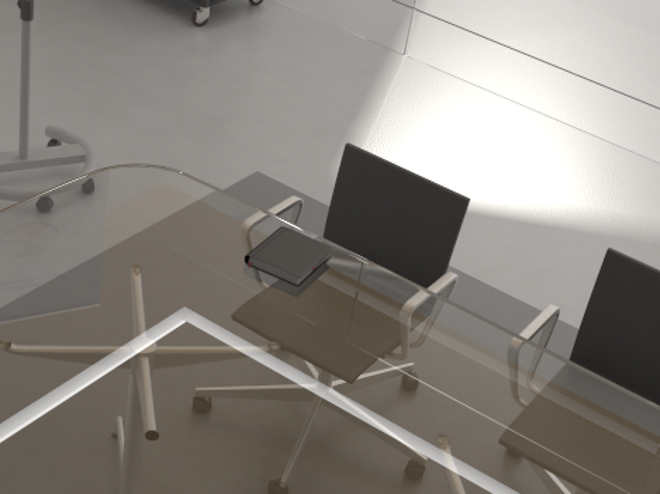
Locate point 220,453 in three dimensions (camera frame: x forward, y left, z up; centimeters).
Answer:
(261, 23, -43)

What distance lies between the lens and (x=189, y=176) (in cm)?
354

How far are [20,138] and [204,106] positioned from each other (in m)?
1.06

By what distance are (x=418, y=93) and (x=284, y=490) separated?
11.9 ft

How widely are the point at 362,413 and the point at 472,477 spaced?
29cm

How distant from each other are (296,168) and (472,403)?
242 centimetres

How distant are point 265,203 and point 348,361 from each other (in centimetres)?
200

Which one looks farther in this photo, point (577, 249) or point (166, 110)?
point (166, 110)

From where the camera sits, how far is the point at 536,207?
5.18 metres

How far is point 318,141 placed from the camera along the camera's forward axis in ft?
17.6

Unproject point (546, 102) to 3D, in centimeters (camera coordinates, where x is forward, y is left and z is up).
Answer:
(591, -103, 69)

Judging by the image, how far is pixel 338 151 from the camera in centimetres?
533

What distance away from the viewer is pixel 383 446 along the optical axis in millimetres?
2707

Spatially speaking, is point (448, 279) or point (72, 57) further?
point (72, 57)

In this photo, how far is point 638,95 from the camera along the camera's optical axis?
563 centimetres

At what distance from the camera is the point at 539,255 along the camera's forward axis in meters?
4.87

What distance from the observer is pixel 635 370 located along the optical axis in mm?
3449

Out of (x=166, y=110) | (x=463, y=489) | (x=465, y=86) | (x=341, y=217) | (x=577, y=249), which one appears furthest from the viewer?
(x=465, y=86)

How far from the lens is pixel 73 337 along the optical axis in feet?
9.40

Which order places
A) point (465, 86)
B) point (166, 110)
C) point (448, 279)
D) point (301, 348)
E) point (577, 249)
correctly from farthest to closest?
point (465, 86), point (166, 110), point (577, 249), point (448, 279), point (301, 348)

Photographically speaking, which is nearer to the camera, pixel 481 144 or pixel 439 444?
pixel 439 444

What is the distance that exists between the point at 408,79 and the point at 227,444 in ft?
12.0

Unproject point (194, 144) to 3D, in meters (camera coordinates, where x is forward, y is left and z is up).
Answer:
(5.19, 0.56, 0.42)
